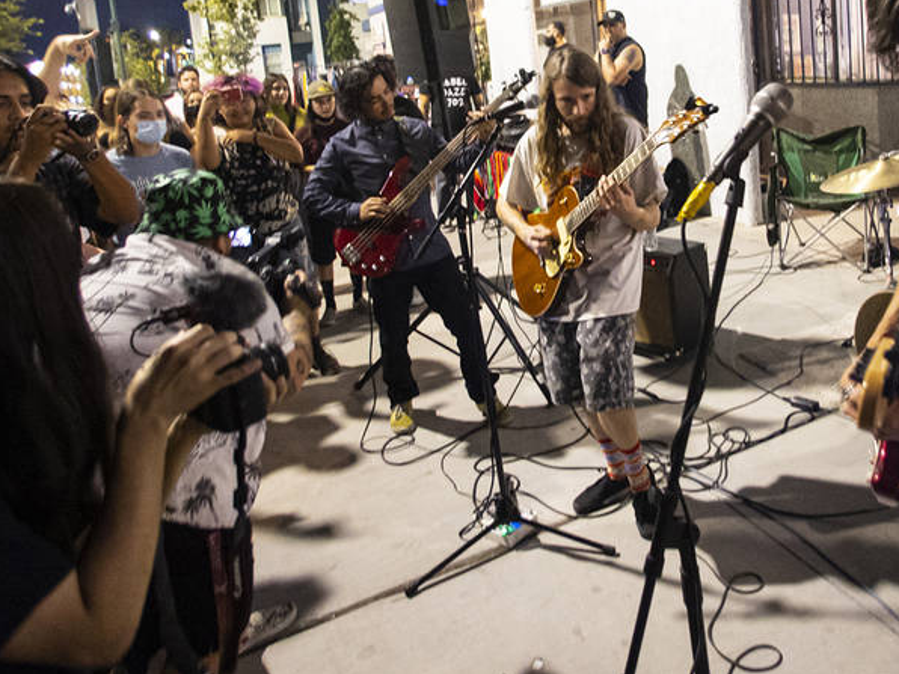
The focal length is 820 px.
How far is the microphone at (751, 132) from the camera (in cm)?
187.6
